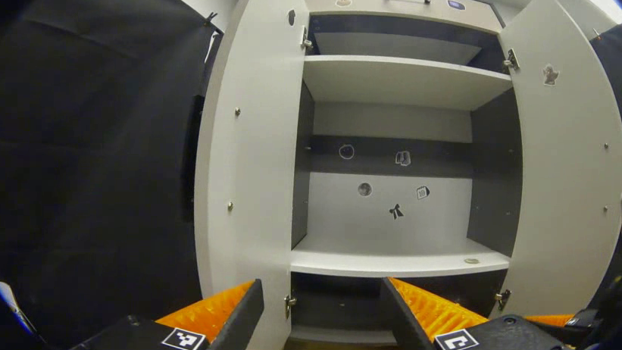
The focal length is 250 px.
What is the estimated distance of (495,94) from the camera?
0.414 meters

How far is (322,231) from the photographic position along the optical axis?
68.0 cm

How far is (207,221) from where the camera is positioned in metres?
0.190

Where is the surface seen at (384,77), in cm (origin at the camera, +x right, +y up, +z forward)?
(15.7, 24.4, 47.5)

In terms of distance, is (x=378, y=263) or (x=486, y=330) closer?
(x=486, y=330)

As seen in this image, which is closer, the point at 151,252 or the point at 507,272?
the point at 507,272

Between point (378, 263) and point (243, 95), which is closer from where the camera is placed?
point (243, 95)

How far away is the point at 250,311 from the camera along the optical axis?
118 mm

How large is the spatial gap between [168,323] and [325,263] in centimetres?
37.4

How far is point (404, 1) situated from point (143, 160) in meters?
1.267

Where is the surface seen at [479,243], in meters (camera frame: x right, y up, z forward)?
(0.424, -0.199, 0.486)

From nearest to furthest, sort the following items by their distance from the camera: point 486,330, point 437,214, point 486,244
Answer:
1. point 486,330
2. point 486,244
3. point 437,214

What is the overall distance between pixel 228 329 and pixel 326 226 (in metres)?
0.610

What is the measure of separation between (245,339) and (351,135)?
648mm

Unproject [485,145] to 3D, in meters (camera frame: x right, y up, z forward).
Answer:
(0.440, 0.089, 0.497)

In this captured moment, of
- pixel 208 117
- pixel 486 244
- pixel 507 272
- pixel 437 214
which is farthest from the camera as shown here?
pixel 437 214

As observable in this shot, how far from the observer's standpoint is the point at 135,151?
961 millimetres

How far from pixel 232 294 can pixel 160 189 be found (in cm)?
118.2

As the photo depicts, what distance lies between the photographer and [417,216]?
64.5 centimetres

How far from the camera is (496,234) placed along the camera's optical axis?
0.416m

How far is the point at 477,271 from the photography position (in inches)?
13.59

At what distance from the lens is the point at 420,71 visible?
41.7 centimetres

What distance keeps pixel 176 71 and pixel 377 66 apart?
4.333 feet
